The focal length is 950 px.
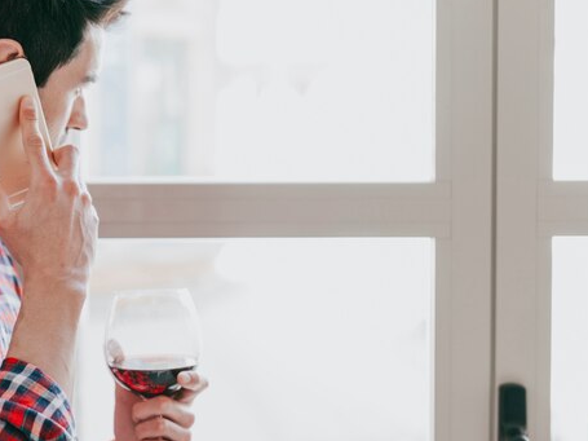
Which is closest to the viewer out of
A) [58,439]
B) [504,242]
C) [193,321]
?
[58,439]

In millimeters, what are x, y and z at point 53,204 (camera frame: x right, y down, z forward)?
(-289, -19, 1136)

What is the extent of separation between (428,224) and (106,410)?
1.95 ft

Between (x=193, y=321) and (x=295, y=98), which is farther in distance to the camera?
(x=295, y=98)

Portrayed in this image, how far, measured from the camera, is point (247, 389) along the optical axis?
5.05 feet

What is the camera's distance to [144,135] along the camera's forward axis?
1.49 metres

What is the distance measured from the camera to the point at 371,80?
4.92ft

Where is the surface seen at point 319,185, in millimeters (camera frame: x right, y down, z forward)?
(39, -53, 1449)

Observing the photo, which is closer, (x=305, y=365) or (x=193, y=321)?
(x=193, y=321)

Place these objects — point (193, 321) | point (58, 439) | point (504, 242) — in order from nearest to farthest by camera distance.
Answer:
point (58, 439)
point (193, 321)
point (504, 242)

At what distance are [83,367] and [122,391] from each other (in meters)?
0.19

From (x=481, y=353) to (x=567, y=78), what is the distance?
45 centimetres

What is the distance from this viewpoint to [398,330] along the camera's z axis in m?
1.53

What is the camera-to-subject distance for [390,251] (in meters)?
1.51

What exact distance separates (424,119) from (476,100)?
0.30 feet

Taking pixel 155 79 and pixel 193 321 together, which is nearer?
pixel 193 321

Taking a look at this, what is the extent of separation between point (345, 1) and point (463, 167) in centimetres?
32

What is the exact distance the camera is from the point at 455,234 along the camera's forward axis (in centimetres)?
146

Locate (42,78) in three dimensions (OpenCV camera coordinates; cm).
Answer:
(-32, -18, 121)

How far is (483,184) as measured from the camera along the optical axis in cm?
146

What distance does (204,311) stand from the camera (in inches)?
60.3

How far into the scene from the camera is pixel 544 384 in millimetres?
1475

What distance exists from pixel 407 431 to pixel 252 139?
0.53m
